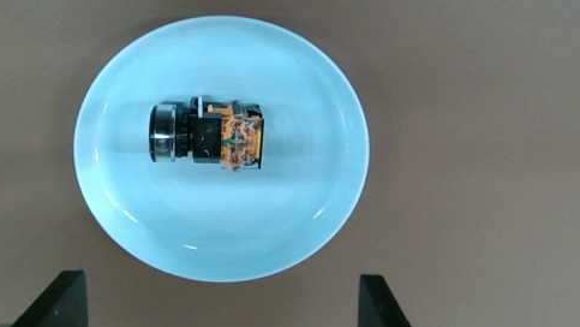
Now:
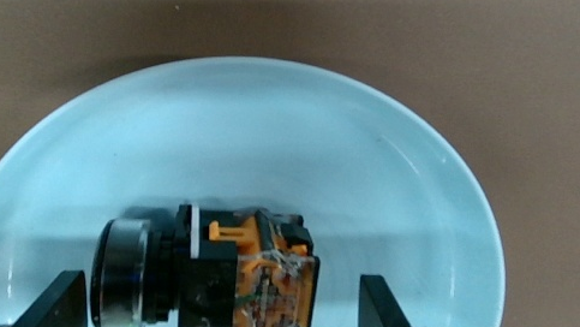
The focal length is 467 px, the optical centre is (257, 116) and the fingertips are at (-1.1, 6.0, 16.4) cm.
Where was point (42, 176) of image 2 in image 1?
[118, 84]
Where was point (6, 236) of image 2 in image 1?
[100, 118]
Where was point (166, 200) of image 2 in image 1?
[184, 96]
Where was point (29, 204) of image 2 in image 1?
[111, 100]
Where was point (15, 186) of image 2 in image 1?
[103, 91]
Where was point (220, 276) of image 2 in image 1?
[213, 127]
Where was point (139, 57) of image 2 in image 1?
[169, 17]
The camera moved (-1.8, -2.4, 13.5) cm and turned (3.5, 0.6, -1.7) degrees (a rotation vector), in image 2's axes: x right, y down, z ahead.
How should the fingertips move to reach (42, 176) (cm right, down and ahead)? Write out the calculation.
Match in image 1: (118, 84)
Lens distortion: small
With the camera's turn undone = (118, 84) rotated by (-3.5, -0.6, 1.7) degrees = (114, 108)
Shift in x = 114 - 42 = 72 px
Pixels from centre = 114 - 257 = -143 px
Depth = (focal length * move right - pixels from centre * move ahead) / shift = (467 * (-1.8) - (-143) * 13.5) / 72 = (-840.6 - (-1930.5)) / 72 = 1089.9 / 72 = 15.1 cm
Right of the camera = (x - centre x) * depth / focal length = (42 - 257) * 15.1 / 467 = -7.0 cm
Down from the camera = (y - centre y) * depth / focal length = (176 - 116) * 15.1 / 467 = 1.9 cm
Offset = (right, down, depth) - fingertips = (-7.0, 1.9, 15.1) - (-1.1, 6.0, 16.4) = (-5.9, -4.1, -1.3) cm
Between the fingers? no
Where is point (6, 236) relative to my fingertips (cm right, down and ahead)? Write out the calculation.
Match in image 1: (100, 118)
Lens distortion: small
With the camera's turn undone = (100, 118) rotated by (-3.5, -0.6, 1.7) degrees = (94, 142)
Shift in y = 142 - 236 = -94 px
Pixels from centre = 142 - 116 = 26 px
Depth = (focal length * move down - pixels from centre * move ahead) / shift = (467 * (-2.4) - 26 * 13.5) / (-94) = (-1120.8 - 351) / (-94) = -1471.8 / (-94) = 15.7 cm
Right of the camera = (x - centre x) * depth / focal length = (6 - 257) * 15.7 / 467 = -8.4 cm
Down from the camera = (y - centre y) * depth / focal length = (236 - 116) * 15.7 / 467 = 4.0 cm
Offset = (right, down, depth) - fingertips = (-8.4, 4.0, 15.7) - (-1.1, 6.0, 16.4) = (-7.3, -2.0, -0.7) cm
Between the fingers? no
